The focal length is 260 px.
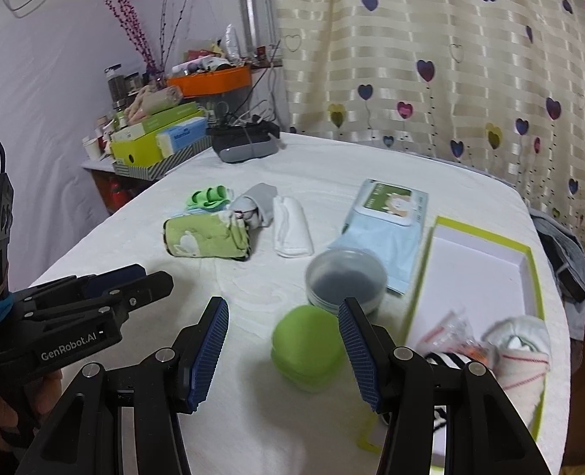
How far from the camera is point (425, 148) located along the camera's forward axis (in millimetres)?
688

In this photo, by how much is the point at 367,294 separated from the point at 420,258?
136mm

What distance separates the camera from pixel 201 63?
0.70 meters

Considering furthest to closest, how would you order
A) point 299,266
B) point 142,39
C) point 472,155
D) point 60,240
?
point 60,240, point 142,39, point 472,155, point 299,266

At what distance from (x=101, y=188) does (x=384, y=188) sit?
1224 mm

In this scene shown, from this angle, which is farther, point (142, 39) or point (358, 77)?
point (142, 39)

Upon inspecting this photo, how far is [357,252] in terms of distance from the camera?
23.0 centimetres

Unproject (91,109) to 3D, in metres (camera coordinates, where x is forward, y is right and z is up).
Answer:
(0.810, -0.886, 0.575)

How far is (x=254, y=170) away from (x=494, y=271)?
45.5cm

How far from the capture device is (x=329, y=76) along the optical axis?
0.64m

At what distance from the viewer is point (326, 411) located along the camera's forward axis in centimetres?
17.6

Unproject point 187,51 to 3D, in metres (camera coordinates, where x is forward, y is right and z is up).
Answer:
(0.710, -0.365, 0.666)

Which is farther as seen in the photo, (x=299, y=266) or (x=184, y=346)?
(x=299, y=266)

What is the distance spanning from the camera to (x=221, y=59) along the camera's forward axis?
72.6cm

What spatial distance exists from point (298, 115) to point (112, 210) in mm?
976

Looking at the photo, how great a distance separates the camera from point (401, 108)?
24.85 inches

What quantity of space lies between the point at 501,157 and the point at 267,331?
77.4 centimetres

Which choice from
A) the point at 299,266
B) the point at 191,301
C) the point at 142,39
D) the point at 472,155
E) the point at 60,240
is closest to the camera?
the point at 191,301

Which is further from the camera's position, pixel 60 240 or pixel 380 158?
pixel 60 240

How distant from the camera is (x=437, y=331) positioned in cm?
19.5

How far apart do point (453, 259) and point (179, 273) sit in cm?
34.4

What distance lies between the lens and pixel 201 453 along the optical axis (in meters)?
0.15

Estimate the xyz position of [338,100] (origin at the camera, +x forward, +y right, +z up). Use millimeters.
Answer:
(667, 133, 387)
